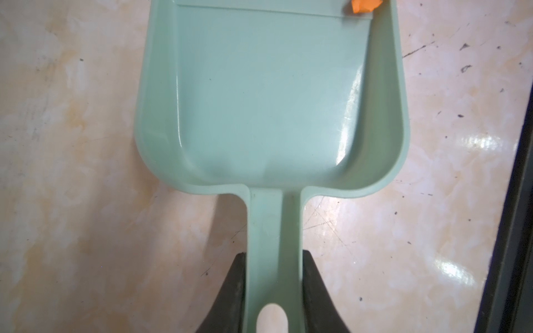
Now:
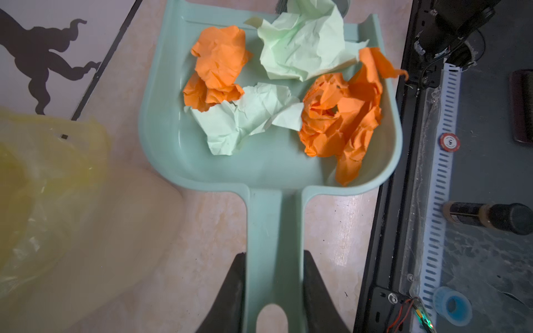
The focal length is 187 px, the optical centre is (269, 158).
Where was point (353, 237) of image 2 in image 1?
[442, 283]
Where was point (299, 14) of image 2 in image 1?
out of view
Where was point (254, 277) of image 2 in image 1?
moved
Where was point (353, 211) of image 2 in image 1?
[445, 211]
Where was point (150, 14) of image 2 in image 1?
out of view
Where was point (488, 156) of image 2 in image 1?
out of view
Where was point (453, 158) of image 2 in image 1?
out of view
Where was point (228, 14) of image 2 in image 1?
out of view
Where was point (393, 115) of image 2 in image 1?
moved
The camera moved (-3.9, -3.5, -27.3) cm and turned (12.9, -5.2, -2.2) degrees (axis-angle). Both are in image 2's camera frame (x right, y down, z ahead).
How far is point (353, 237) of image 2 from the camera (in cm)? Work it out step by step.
In image 1: (442, 283)
Lens distortion: small, but non-square pixels can throw off triangulation
Depth by eye ≈ 37.0 cm
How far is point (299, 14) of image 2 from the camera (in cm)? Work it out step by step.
In image 1: out of view, so can't triangulate
Depth by eye ≈ 12.9 cm
